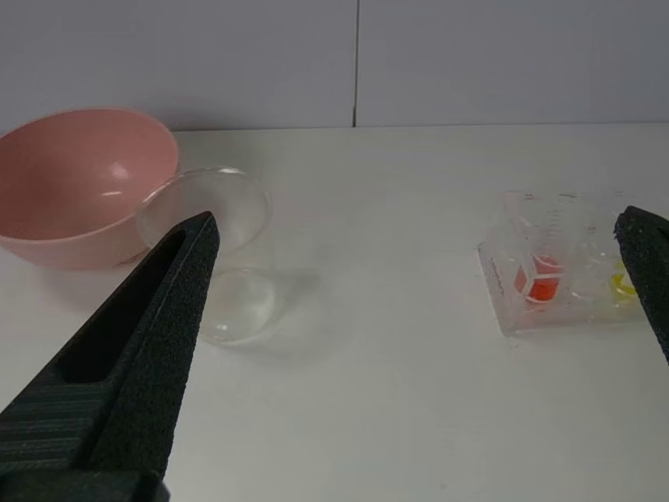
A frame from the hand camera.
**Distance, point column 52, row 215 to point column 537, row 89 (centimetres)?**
Approx. 47.6 centimetres.

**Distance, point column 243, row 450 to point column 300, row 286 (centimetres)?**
Approx. 13.7 centimetres.

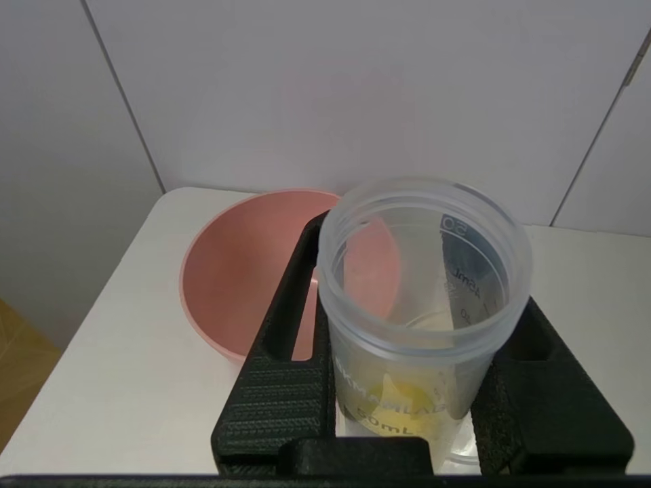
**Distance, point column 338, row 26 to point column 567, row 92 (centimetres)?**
Approx. 17.8 centimetres.

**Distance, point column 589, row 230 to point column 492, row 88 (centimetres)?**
Approx. 19.6 centimetres.

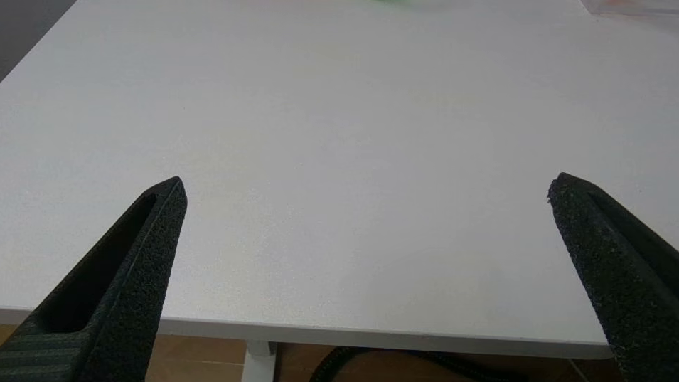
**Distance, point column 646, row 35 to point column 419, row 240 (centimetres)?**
Approx. 33.4 centimetres.

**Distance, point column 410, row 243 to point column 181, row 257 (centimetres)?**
Approx. 12.6 centimetres.

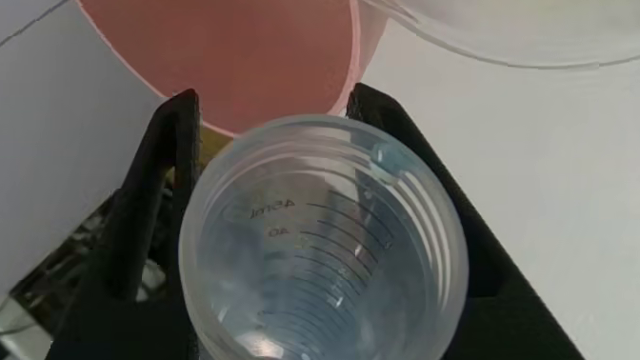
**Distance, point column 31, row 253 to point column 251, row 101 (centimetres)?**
Approx. 51.0 centimetres.

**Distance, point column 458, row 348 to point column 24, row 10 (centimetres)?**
Approx. 37.8 centimetres.

